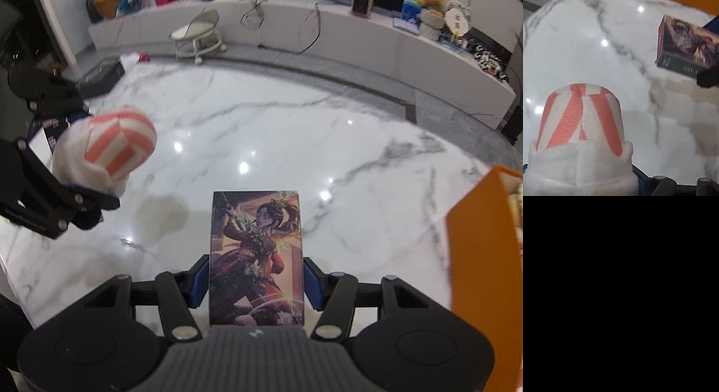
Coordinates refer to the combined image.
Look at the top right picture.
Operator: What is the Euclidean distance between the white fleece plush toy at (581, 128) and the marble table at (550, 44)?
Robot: Approximately 11.6 inches
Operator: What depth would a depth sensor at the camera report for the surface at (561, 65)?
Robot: Approximately 13.0 inches
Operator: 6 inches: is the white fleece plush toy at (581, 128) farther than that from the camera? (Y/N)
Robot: N
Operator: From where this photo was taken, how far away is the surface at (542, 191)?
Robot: Approximately 3.5 inches
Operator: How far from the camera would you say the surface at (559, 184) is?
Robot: Approximately 3.5 inches
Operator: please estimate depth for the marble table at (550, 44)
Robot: Approximately 13.9 inches
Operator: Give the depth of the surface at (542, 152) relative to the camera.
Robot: Approximately 3.8 inches
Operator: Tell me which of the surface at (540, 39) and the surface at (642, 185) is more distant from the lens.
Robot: The surface at (540, 39)
